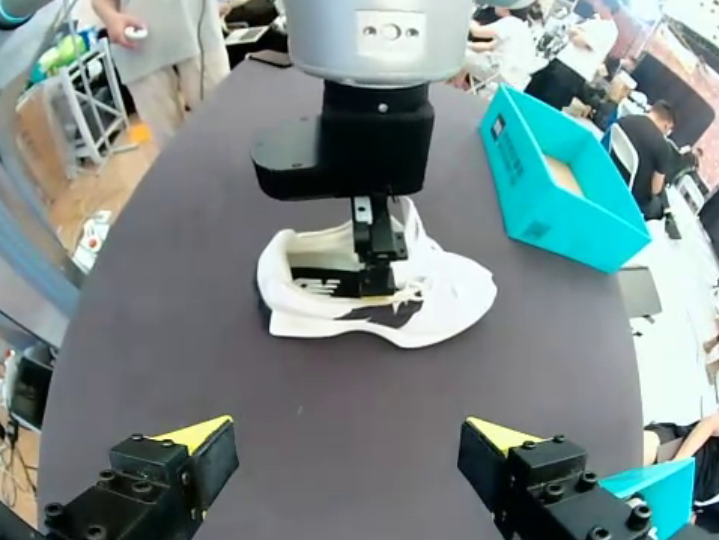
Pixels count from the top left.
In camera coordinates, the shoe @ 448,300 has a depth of 35.1 centimeters.
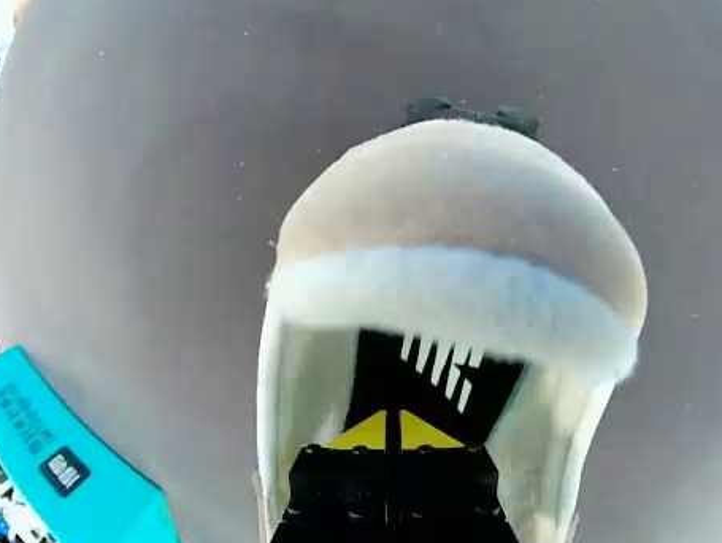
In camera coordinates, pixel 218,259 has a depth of 16.7 centimeters.
